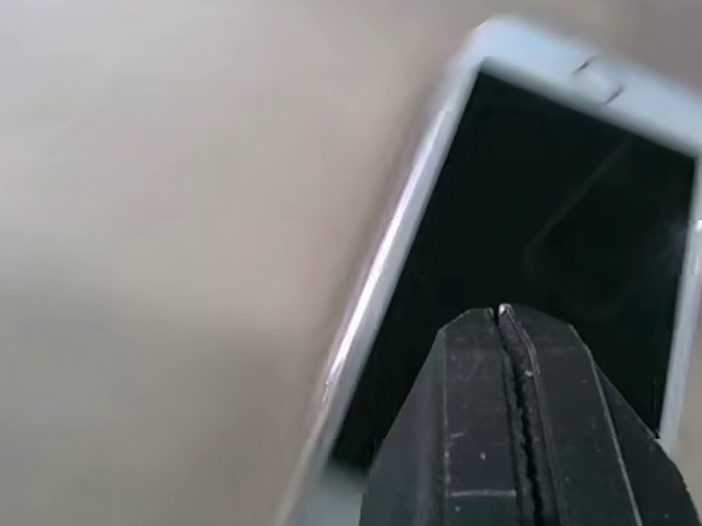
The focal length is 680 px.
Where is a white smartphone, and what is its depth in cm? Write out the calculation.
Location: (598, 166)
Edges: (381, 236), (696, 318)
Size in pixels = √((696 - 381)² + (318 - 236)²) = 325 px
Real size ≈ 6.0 cm
Distance from the camera = focal length · real size / size in pixels = 680 · 6.0 / 325 = 12.6 cm
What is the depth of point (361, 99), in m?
0.127
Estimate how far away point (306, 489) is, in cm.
9.0
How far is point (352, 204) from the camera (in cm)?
11.6
